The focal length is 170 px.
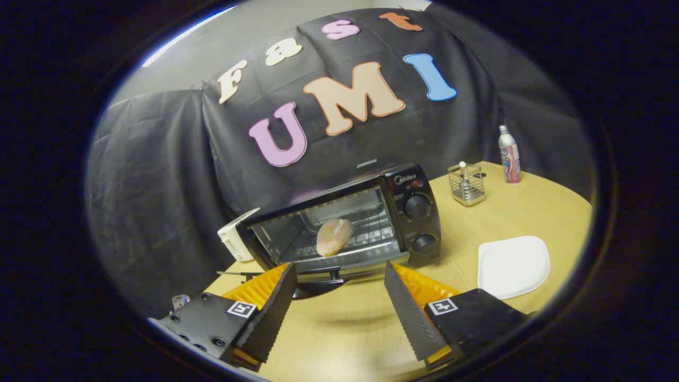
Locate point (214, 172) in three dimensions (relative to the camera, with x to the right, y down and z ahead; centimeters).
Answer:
(-79.4, -17.9, 84.0)

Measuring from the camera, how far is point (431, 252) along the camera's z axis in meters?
0.231

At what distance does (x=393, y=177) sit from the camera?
0.200m

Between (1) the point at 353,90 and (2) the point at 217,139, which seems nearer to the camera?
(1) the point at 353,90

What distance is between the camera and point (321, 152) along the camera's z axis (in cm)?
71.5

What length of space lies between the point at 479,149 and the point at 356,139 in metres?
0.570

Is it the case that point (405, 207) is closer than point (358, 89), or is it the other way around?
point (405, 207)

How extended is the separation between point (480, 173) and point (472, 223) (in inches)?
6.14

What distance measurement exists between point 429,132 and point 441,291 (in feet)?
2.313

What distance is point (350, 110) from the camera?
61.9 cm

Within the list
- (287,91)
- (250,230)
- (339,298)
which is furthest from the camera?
(287,91)

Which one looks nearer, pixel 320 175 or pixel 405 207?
pixel 405 207

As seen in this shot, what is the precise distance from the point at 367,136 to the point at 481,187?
0.476 meters

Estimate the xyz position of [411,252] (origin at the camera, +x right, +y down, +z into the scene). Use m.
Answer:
(0.105, 0.096, 0.243)

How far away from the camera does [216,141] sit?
0.796 meters

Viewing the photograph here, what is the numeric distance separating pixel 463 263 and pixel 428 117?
2.085 feet

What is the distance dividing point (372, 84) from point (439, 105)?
11.61 inches

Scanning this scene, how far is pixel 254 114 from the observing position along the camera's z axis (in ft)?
2.335

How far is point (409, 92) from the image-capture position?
54.6cm

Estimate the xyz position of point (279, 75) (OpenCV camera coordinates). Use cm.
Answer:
(-31.8, -70.0, 60.8)

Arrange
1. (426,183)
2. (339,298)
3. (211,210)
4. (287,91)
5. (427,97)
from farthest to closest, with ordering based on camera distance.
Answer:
(211,210) → (287,91) → (427,97) → (339,298) → (426,183)

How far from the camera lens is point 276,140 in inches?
29.27

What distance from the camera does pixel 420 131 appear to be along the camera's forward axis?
0.611 metres
